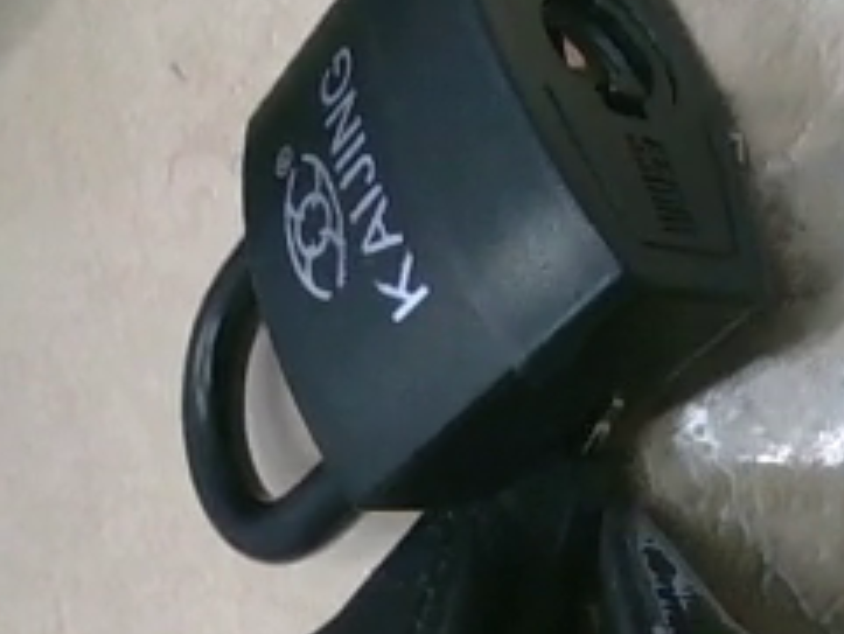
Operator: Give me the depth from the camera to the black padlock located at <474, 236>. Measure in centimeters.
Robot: Depth: 12.4 centimeters.
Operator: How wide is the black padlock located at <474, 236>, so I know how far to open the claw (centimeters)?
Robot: 5.0 centimeters, roughly.
